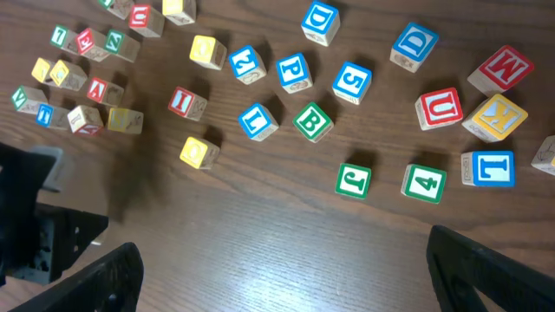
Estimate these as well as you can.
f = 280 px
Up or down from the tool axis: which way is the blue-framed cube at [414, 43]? Up
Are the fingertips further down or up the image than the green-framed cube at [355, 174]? Down
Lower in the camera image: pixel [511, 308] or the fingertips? Pixel [511, 308]
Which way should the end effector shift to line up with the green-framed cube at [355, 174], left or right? Right
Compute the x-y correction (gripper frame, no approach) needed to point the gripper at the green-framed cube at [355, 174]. Right 7.8 cm, down 6.0 cm
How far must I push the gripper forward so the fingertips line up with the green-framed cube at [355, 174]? 17.0 cm
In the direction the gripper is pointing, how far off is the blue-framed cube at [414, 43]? 21.2 cm
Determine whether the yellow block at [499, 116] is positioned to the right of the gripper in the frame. Yes
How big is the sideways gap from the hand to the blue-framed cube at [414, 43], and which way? Right 13.1 cm
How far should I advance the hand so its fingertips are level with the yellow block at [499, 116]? 16.2 cm
